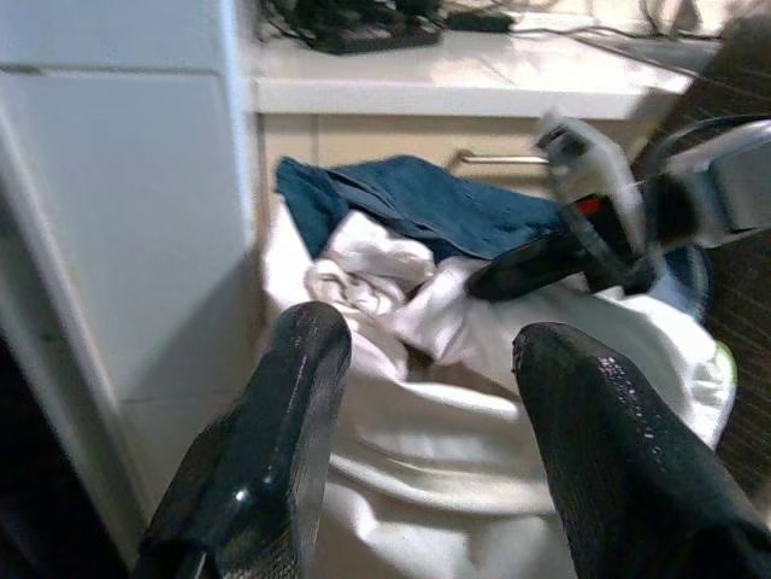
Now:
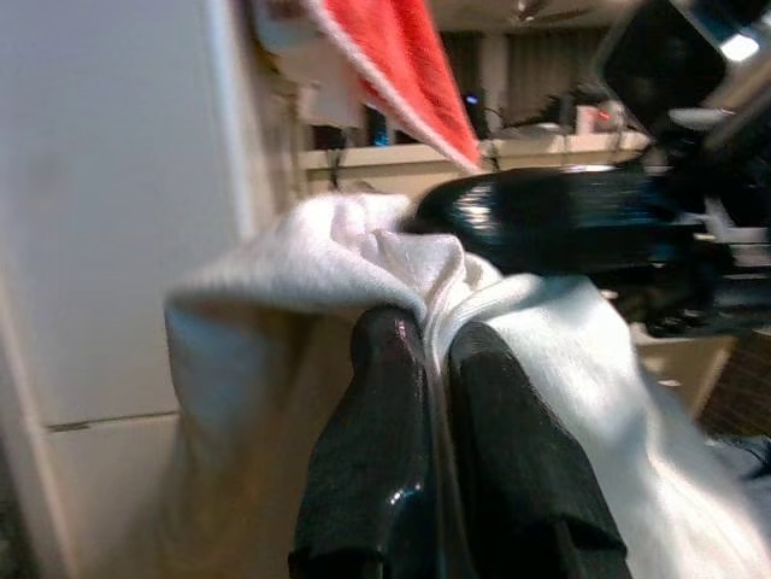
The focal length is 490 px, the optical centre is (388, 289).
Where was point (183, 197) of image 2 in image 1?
out of view
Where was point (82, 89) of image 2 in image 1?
out of view
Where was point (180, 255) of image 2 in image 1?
out of view
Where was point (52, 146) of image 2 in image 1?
out of view
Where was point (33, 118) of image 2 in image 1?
out of view
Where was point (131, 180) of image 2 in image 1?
out of view
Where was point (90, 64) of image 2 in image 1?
out of view
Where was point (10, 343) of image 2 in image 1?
out of view
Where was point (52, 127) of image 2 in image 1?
out of view
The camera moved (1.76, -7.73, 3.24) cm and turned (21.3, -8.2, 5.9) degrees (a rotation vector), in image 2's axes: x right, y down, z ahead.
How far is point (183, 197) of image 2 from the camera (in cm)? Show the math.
Same point in image 1: out of view, so can't triangulate
Estimated depth ≈ 27.0 cm
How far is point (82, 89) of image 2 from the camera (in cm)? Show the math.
Same point in image 1: out of view, so can't triangulate
Estimated depth ≈ 24.8 cm
